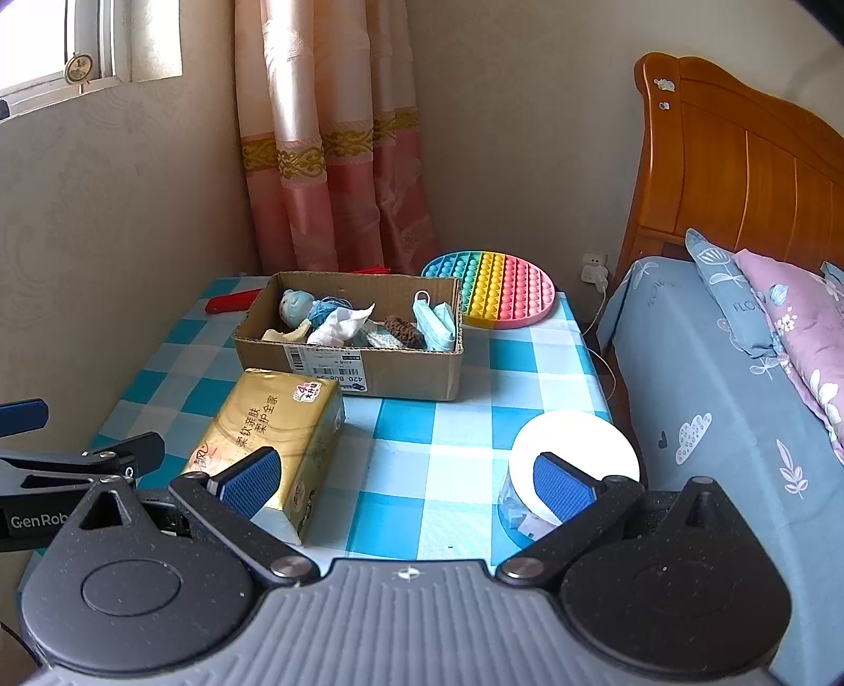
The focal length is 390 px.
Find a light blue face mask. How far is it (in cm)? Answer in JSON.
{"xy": [435, 322], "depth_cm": 38.8}
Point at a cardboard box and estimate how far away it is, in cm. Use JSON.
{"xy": [420, 374], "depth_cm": 36.6}
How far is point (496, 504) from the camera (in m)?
0.303
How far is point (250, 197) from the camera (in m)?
0.644
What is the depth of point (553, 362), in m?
0.438
